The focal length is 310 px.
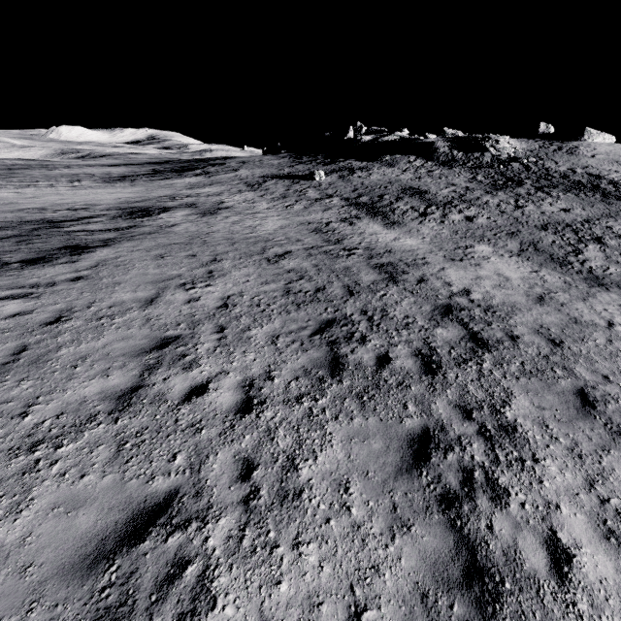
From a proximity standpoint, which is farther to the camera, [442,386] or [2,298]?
[2,298]

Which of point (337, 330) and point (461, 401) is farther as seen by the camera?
point (337, 330)

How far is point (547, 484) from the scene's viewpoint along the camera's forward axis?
15.5 feet

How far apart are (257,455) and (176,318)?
4939 mm

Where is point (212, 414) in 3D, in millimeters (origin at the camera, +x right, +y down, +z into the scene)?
(-1714, 1833, 5457)

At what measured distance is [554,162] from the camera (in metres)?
38.5

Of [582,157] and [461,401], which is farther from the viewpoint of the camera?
[582,157]

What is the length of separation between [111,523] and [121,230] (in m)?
15.5

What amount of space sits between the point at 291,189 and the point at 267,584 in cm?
3089

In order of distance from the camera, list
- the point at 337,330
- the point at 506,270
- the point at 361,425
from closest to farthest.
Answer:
1. the point at 361,425
2. the point at 337,330
3. the point at 506,270

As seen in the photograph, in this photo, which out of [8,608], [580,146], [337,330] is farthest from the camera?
[580,146]

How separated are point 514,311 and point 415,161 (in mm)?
39981

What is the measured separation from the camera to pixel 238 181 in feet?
113

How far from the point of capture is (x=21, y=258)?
11234 mm

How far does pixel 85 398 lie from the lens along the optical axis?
5.53m

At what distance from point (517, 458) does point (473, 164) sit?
44669mm

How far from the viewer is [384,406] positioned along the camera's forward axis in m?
5.97

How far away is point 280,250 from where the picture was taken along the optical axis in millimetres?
14156

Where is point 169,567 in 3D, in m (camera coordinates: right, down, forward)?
(-1.55, 2.82, 3.41)

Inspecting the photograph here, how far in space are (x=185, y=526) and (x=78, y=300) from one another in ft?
25.3

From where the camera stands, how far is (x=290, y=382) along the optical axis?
6.41 meters

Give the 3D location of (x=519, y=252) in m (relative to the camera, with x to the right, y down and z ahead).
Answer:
(11.11, -3.07, 16.50)

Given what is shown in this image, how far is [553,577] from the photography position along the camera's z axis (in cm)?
364
